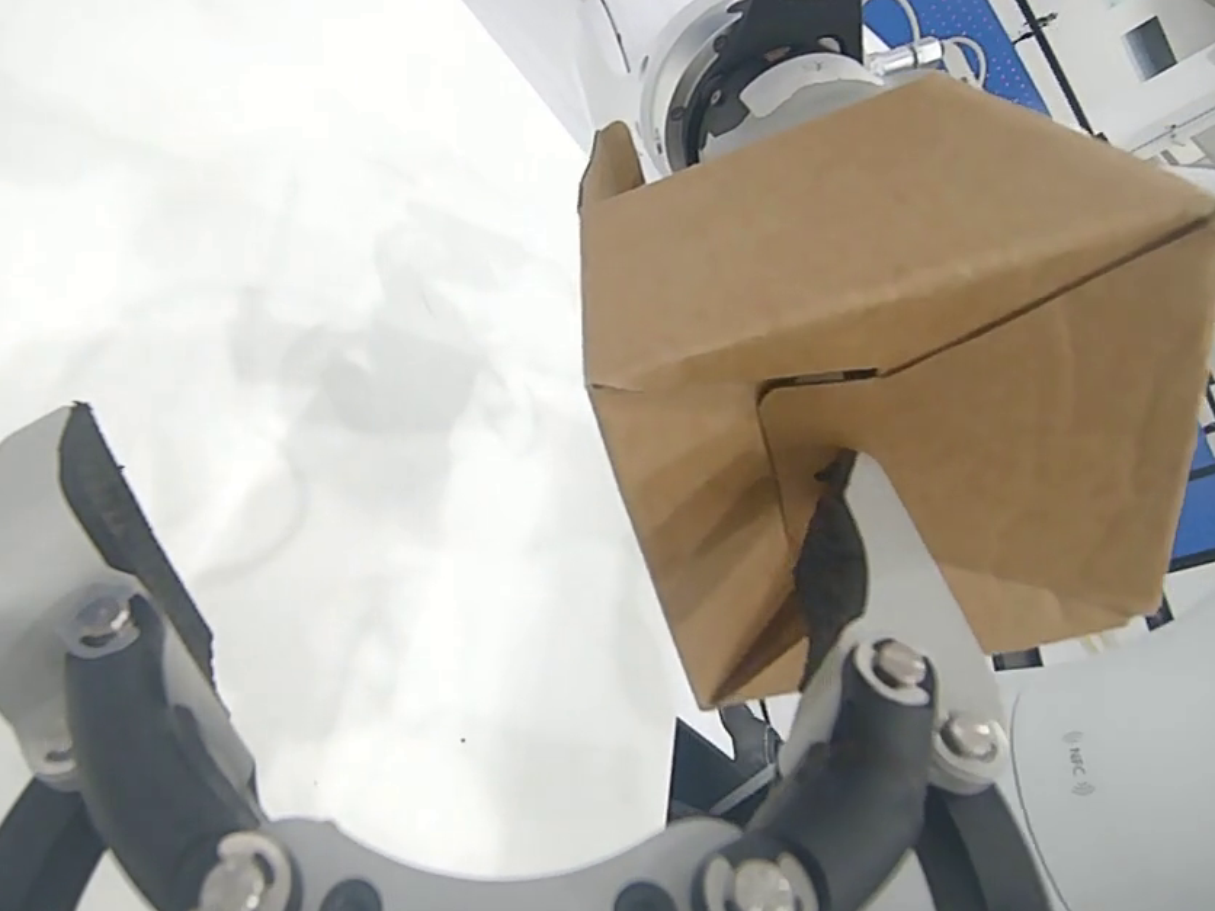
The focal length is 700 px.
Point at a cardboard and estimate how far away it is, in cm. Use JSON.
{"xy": [943, 284], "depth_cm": 8.9}
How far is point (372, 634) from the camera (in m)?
0.332
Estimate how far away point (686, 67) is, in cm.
23.4
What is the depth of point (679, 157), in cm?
24.9
